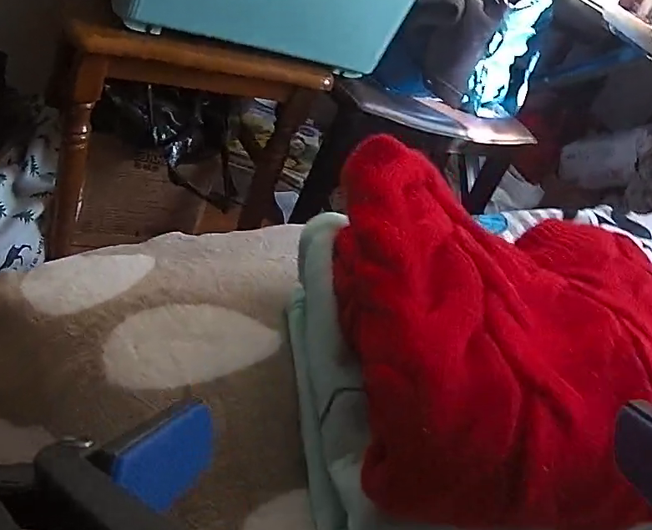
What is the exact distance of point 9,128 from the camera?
36.13 inches

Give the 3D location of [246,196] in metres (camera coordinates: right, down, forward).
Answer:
(-0.137, -0.117, 1.060)

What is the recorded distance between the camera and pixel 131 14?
0.763 metres

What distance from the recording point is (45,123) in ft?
3.091

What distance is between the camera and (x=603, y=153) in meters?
1.622

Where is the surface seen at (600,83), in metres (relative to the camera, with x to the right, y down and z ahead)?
(0.917, -0.622, 1.901)

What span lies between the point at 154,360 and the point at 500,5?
919mm

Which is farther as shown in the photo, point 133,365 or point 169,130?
point 169,130

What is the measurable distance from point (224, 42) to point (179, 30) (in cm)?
7.5

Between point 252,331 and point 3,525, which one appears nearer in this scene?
point 3,525

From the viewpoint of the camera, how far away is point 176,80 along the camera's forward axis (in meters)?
0.850

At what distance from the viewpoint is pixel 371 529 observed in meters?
0.182

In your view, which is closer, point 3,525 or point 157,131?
point 3,525

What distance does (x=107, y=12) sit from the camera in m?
0.808

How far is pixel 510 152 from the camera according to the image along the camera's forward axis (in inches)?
44.11

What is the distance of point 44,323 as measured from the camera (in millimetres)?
267

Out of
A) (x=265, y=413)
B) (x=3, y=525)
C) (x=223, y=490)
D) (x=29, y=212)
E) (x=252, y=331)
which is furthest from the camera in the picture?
(x=29, y=212)

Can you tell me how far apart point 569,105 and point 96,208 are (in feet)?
5.131

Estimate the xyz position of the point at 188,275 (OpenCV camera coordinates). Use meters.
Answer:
(-0.070, 0.005, 0.311)

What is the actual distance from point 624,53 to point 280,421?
3.604 feet

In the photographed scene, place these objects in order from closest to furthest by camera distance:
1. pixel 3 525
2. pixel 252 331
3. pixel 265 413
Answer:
1. pixel 3 525
2. pixel 265 413
3. pixel 252 331

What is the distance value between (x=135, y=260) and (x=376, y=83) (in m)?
0.782

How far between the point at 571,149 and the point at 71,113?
1.446 meters
